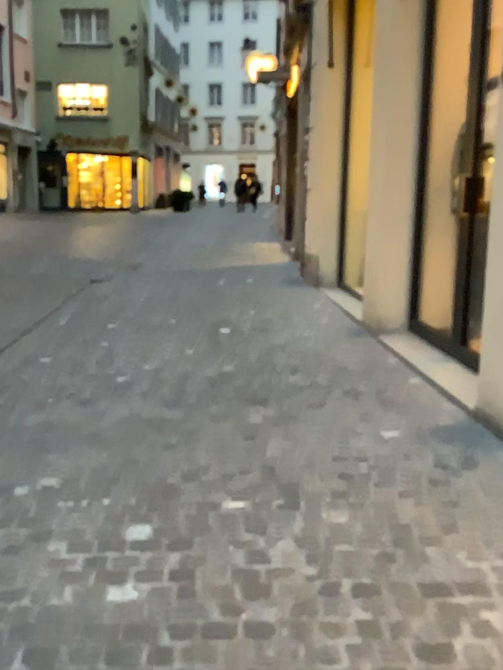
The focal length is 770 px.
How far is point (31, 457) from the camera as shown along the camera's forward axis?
3570 millimetres

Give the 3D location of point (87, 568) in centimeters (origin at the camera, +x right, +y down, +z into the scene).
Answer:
(-53, 76, 251)

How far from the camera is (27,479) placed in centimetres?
328

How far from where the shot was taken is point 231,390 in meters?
4.71

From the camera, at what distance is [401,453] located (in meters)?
3.64

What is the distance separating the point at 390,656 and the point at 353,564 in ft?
1.66

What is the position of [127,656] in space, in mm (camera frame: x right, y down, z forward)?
(-324, 842, 2032)

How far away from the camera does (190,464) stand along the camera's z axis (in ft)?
11.4

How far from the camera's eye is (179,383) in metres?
4.87

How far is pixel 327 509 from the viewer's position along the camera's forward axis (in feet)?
9.82

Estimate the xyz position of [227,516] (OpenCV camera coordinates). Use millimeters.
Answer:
(-91, 683, 2929)

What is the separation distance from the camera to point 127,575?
8.09ft

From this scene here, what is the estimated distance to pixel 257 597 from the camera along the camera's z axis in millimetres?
2338
